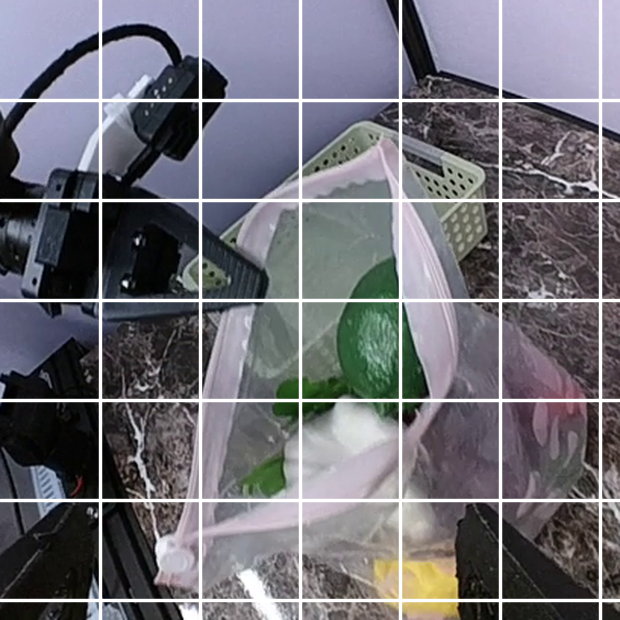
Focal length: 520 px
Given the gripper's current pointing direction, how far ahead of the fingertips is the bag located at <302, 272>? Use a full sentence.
Depth-wise, along the approach, the bag located at <302, 272> lies in front of the fingers by 169 millimetres.

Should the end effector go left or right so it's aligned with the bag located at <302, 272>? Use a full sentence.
To center on the bag located at <302, 272>, the arm must translate right.

